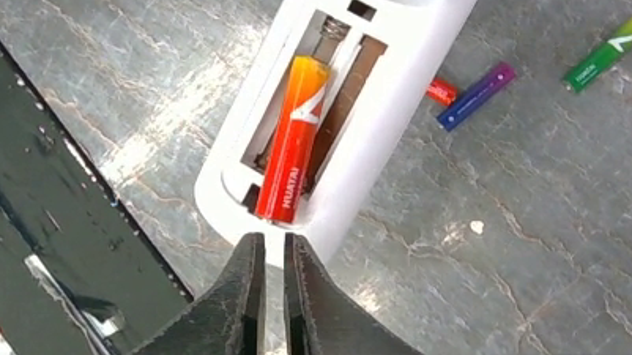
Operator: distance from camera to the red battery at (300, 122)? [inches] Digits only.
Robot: 6.1
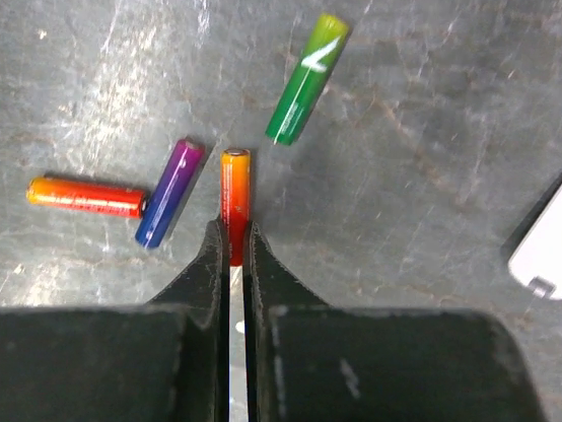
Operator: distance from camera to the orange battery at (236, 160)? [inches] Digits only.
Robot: 5.3
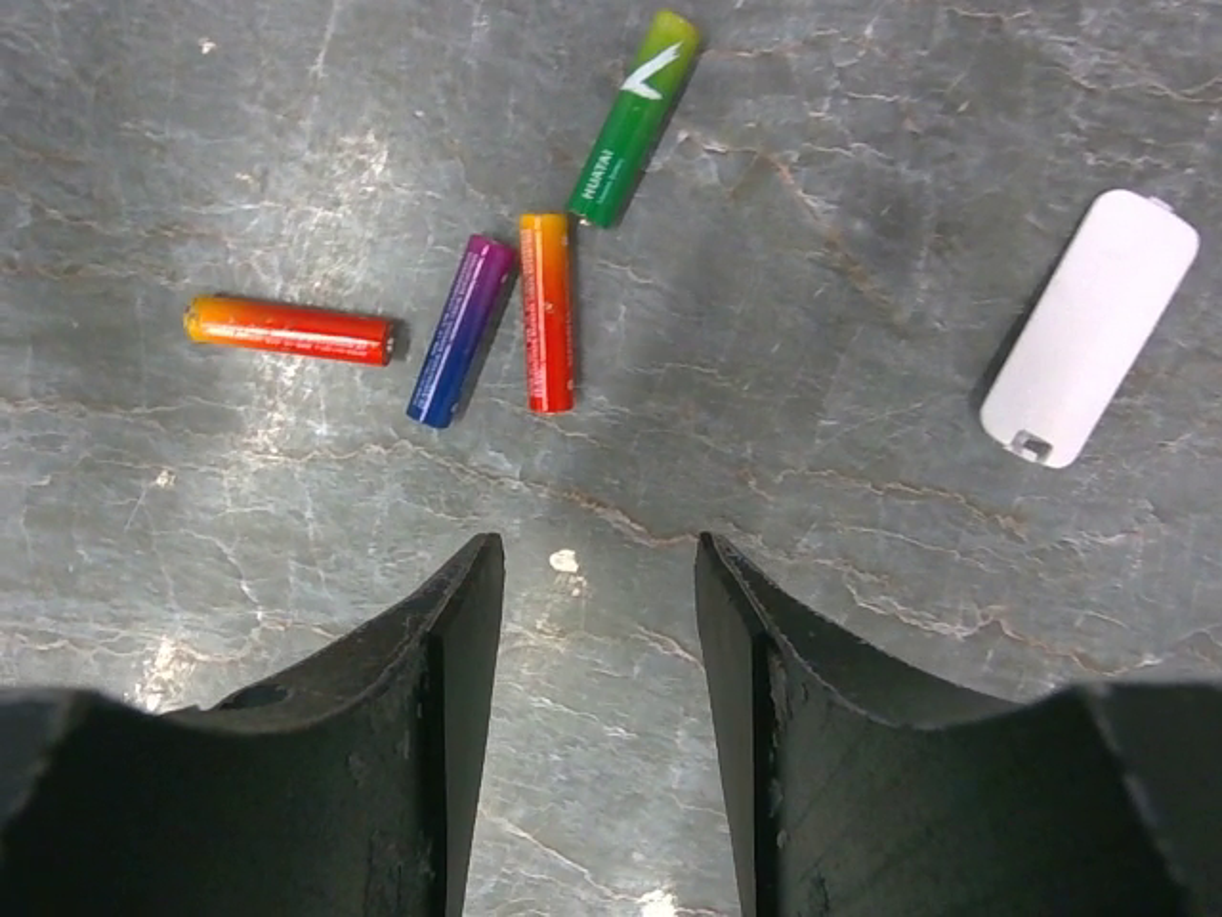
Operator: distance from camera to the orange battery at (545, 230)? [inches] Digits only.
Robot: 6.1
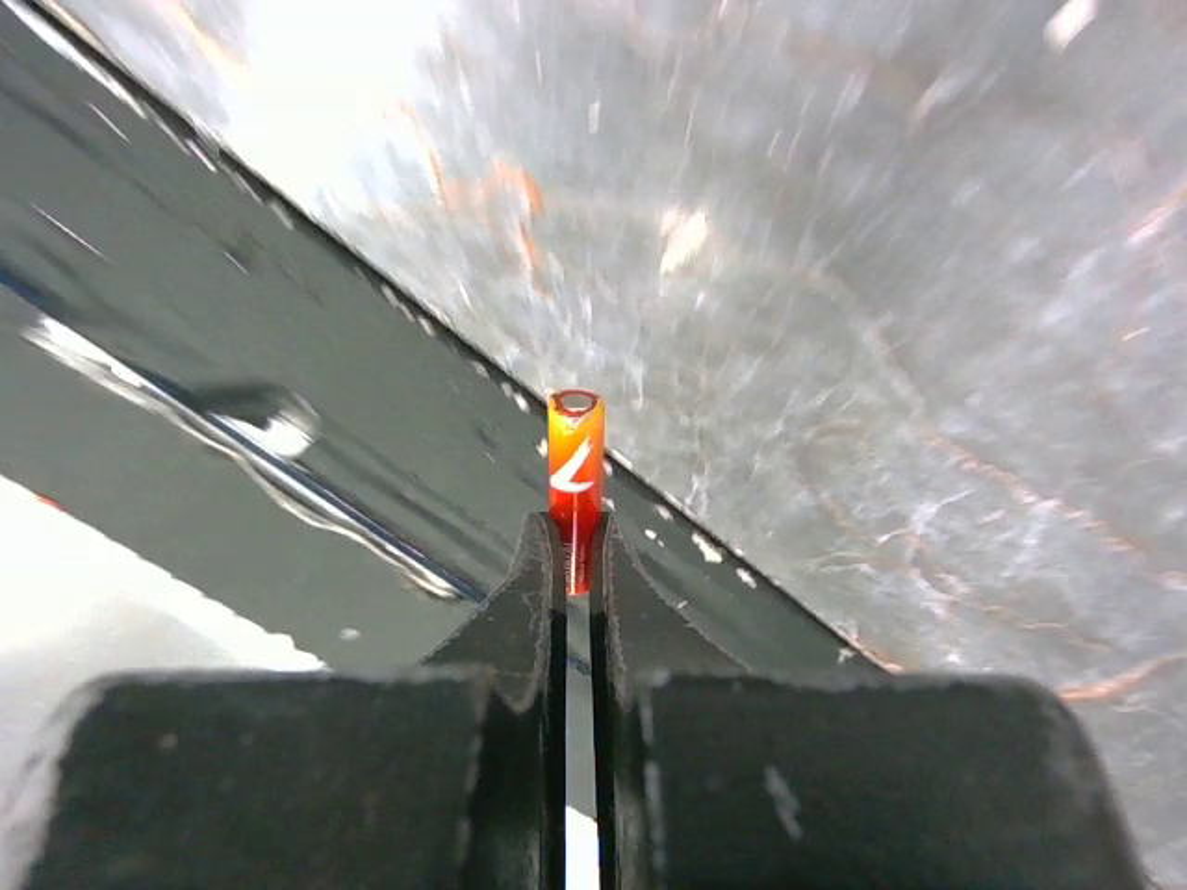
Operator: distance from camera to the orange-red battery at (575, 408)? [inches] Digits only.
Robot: 5.1
